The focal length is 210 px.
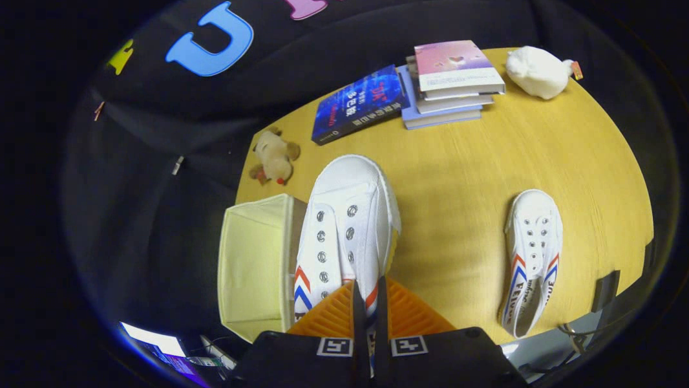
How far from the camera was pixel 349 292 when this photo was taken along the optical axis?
120 millimetres

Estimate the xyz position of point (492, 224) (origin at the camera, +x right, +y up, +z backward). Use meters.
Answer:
(0.224, -0.054, -0.264)

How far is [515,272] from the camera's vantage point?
0.644 ft

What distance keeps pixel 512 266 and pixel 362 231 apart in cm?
24.0

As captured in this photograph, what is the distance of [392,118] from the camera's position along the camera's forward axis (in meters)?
0.45

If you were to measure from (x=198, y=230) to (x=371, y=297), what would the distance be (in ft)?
3.39

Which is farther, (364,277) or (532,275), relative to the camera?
(532,275)

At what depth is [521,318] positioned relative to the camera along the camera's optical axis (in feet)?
0.53

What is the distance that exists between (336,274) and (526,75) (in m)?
0.50

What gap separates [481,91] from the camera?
10.97 inches

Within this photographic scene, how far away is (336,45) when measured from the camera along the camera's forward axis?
51.2cm

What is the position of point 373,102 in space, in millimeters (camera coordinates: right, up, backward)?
(57, 230, -423)

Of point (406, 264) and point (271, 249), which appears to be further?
point (271, 249)

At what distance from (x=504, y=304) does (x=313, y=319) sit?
0.961 feet

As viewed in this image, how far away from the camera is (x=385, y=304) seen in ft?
0.33

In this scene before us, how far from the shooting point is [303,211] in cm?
28.7

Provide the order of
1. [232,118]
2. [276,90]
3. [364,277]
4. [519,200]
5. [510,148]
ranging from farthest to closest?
[232,118]
[276,90]
[510,148]
[519,200]
[364,277]

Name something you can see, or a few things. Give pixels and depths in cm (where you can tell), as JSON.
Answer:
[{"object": "dark blue book", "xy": [359, 104], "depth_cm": 45.5}, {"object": "round yellow wooden table", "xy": [469, 177], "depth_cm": 31.0}, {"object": "white plush toy", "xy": [538, 72]}, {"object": "small tan plush dog", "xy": [274, 156], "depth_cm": 56.2}]
